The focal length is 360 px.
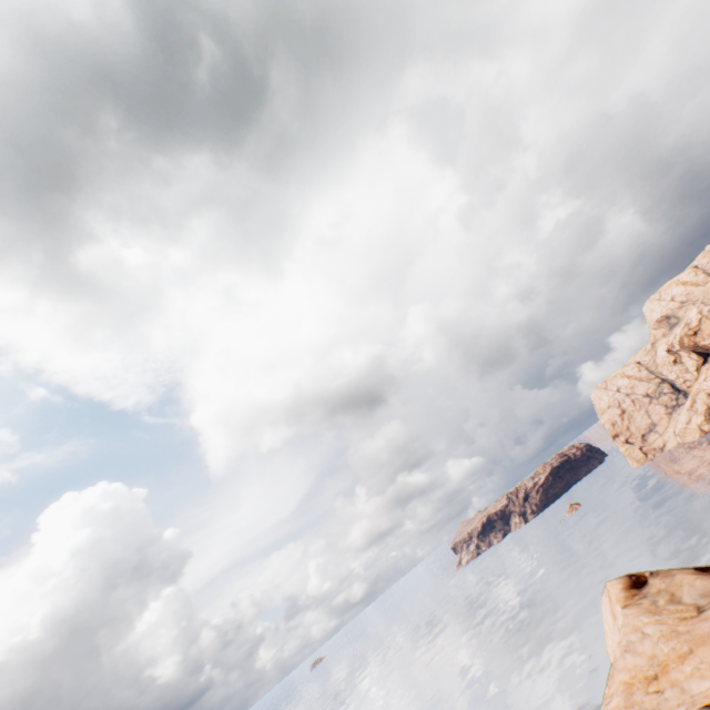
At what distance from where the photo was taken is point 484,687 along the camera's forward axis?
219 feet

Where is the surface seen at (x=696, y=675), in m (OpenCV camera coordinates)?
(10.51, 9.86, 10.94)

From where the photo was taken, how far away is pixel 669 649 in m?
12.4

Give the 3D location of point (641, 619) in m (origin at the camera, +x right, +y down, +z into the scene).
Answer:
(11.67, 10.77, 14.45)

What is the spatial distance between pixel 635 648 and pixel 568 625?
2751 inches

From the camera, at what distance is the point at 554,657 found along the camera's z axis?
59281mm

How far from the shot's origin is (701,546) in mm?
57031

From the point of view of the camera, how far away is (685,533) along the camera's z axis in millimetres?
64062

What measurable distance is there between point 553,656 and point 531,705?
1013cm

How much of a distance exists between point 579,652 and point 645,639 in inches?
2362

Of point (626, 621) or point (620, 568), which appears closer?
point (626, 621)

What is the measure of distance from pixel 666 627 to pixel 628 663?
1972 millimetres

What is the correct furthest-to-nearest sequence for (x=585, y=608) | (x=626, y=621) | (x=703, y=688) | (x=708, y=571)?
1. (x=585, y=608)
2. (x=708, y=571)
3. (x=626, y=621)
4. (x=703, y=688)

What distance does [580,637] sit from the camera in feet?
193

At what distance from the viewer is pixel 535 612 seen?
79.2 meters

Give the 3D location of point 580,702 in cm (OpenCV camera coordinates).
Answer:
(2933, 4519, 4612)

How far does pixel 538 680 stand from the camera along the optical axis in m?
56.8

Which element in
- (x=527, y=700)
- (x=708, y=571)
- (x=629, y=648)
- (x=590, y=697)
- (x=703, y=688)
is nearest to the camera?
(x=703, y=688)

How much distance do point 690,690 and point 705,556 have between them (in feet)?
212

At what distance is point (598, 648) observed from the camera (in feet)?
174

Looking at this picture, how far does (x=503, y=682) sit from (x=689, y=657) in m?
72.9

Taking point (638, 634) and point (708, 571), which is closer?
point (638, 634)
